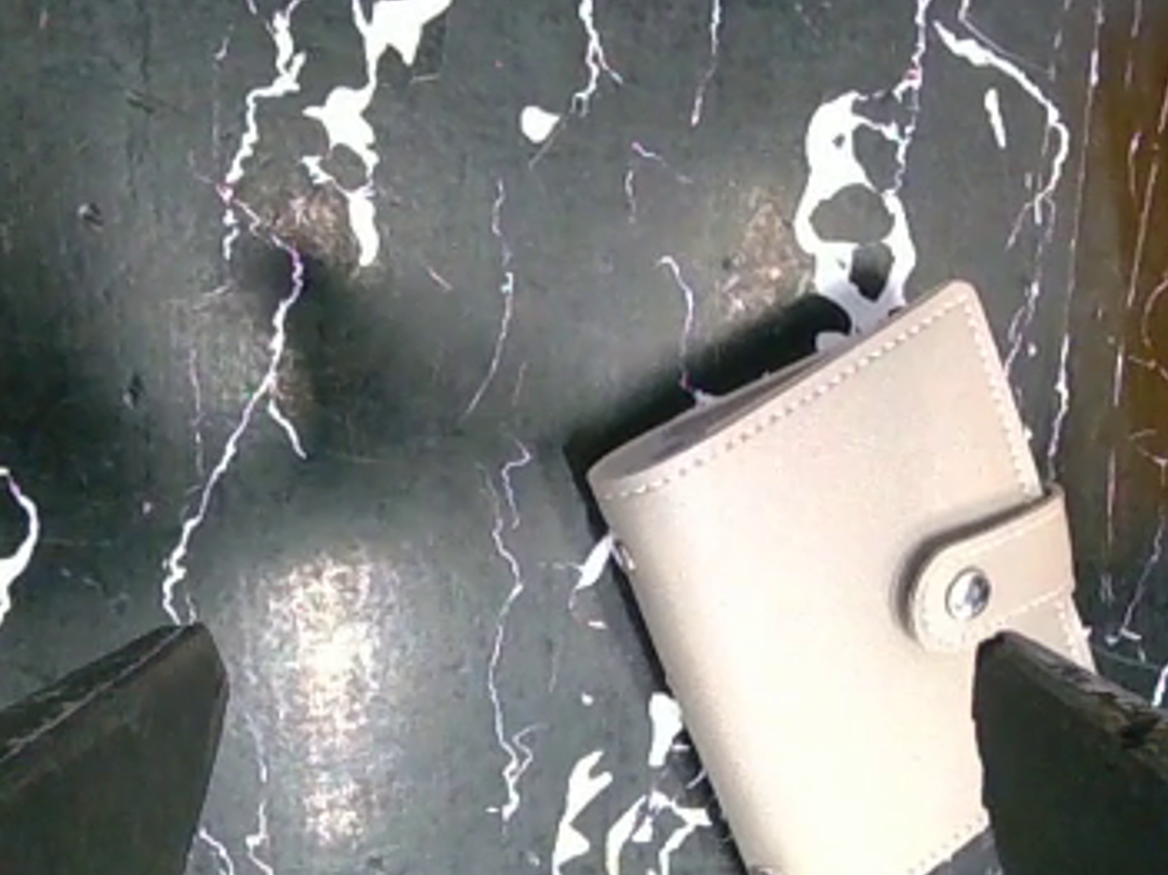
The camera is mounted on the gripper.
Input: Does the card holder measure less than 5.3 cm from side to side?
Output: no
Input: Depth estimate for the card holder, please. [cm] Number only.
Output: 22.7
